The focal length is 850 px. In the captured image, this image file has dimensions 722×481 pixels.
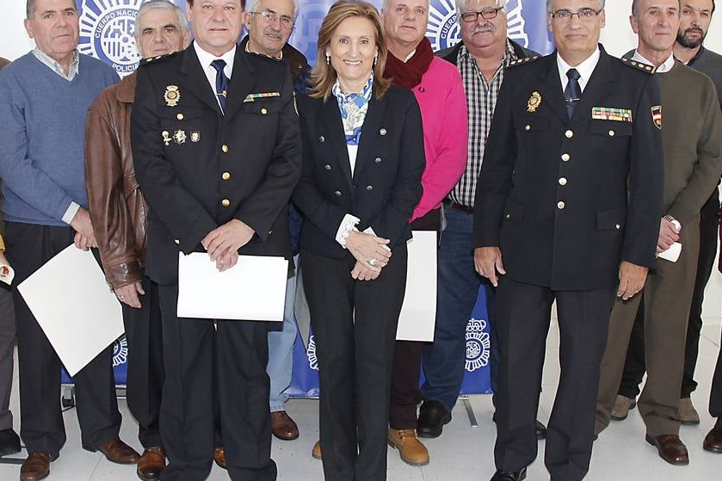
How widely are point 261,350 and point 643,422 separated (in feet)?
6.29

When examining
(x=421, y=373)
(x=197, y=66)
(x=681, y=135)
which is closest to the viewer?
(x=197, y=66)

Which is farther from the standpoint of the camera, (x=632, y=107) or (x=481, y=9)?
(x=481, y=9)

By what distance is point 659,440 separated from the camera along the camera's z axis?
3598 millimetres

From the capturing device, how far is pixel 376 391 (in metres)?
2.96

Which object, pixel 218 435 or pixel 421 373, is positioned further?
pixel 421 373

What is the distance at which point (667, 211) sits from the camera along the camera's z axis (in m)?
3.40

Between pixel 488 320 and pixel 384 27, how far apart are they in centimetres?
148

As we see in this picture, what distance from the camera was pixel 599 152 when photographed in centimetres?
288

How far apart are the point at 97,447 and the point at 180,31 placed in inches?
66.3

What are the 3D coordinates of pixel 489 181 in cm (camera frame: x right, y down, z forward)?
(46, -21, 311)

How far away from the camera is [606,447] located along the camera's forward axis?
366 cm

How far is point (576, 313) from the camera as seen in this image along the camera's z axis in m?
3.00

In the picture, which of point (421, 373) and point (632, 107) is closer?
point (632, 107)

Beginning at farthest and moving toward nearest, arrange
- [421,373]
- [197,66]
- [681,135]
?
[421,373] > [681,135] > [197,66]

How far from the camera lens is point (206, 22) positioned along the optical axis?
2673 millimetres

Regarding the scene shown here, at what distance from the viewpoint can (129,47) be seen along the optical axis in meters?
3.85

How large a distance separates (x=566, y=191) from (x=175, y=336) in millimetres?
1393

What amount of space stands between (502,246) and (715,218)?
1258 mm

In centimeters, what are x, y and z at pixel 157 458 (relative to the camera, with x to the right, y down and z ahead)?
(-78, 83, 325)

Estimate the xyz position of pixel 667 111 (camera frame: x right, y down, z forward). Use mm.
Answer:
(1189, -505, 3359)

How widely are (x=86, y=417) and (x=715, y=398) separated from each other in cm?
256

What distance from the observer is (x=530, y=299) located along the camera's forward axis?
3.05 meters
